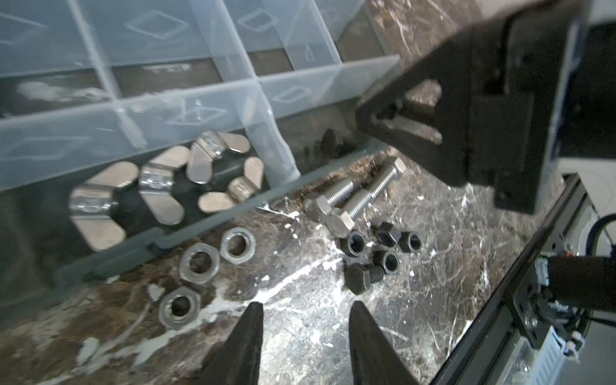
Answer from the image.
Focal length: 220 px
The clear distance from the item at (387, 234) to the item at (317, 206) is 4 centimeters.
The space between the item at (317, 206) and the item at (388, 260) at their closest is 6 centimeters.
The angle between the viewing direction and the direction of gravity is 27 degrees.
